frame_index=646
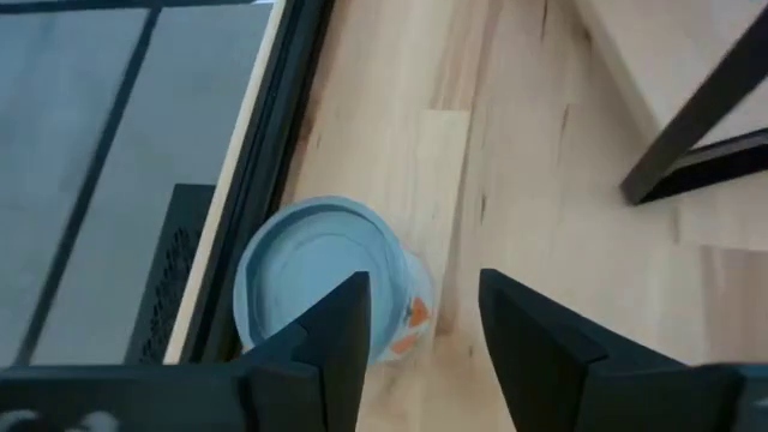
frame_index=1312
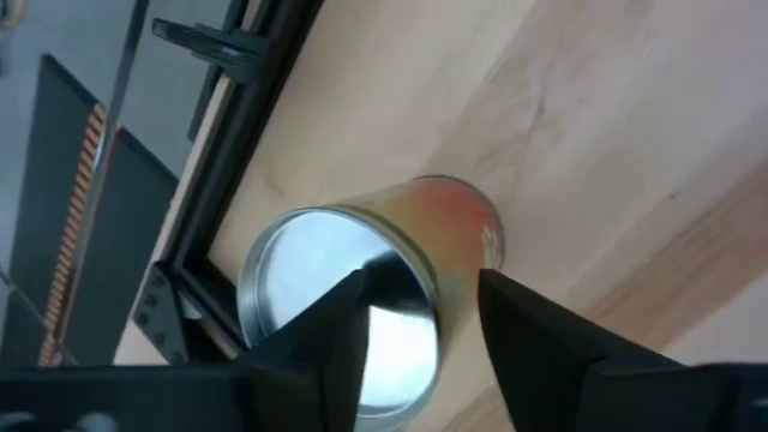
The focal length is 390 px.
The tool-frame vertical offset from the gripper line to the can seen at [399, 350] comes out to 0.7 inches down.
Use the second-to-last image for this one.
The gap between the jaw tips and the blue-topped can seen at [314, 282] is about 2.2 inches.
